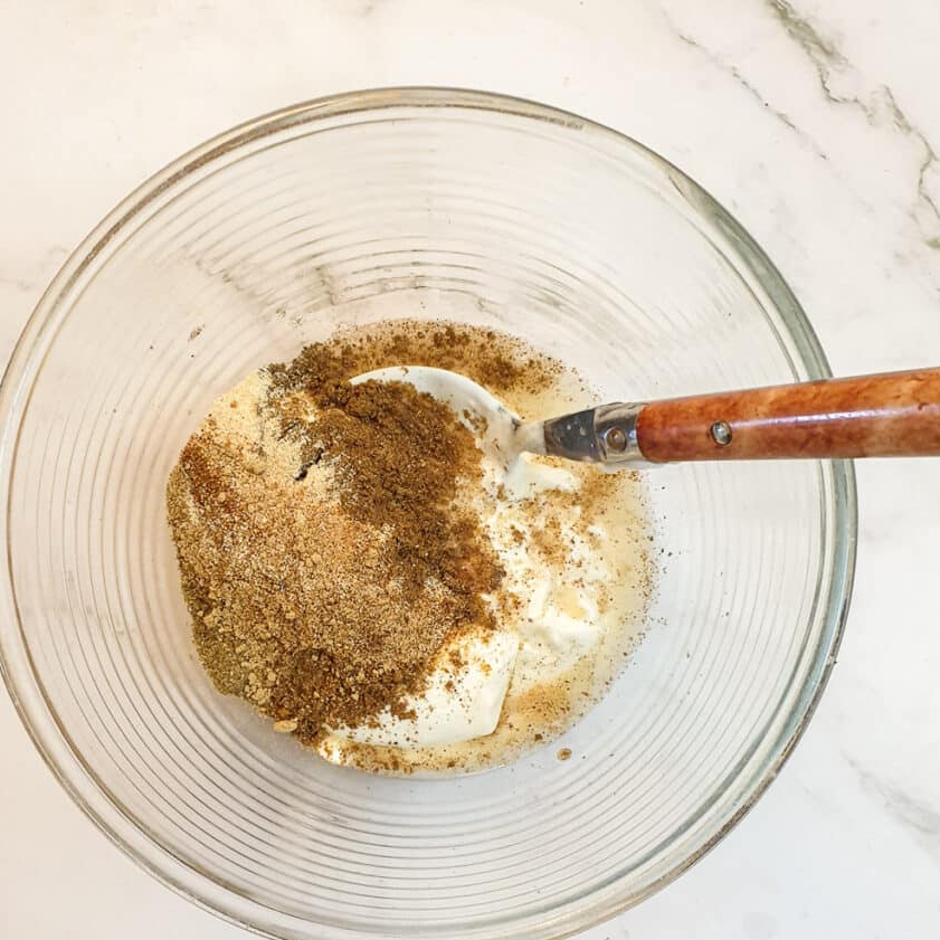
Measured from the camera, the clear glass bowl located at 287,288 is 12.9 inches away.
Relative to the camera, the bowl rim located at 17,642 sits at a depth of 11.9 inches.
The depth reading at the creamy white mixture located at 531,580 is 12.4 inches.
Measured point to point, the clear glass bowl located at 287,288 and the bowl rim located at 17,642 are 3.7 inches apart.
